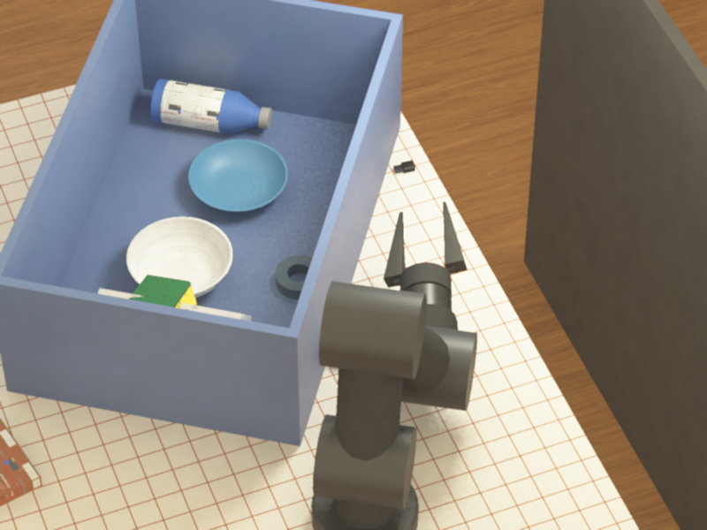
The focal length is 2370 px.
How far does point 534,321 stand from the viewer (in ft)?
13.638

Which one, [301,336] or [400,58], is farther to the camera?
[400,58]

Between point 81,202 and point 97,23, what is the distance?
144.5cm

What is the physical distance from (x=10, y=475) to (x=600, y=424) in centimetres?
130.8

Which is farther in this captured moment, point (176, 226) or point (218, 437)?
point (176, 226)

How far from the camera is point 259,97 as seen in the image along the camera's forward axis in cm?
346.2

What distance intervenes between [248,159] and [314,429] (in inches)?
19.22

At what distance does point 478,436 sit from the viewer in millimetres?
3080

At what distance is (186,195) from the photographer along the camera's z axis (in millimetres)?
3362

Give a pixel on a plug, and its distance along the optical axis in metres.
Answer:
[405,167], 3.389 metres

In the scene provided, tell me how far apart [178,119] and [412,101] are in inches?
45.86

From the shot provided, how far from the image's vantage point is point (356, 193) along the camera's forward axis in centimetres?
316.4

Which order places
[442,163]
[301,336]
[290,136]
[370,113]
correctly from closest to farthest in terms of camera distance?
[301,336] < [370,113] < [290,136] < [442,163]

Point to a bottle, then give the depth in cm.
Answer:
(206, 108), 340.3 cm

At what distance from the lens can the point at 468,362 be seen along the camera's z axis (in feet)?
9.742

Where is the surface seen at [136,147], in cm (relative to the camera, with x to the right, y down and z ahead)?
(-31.4, -16.9, 342.5)

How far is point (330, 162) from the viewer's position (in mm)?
3404

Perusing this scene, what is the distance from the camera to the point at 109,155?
3381mm

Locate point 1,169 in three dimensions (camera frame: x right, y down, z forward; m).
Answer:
(-0.506, -0.138, 3.402)
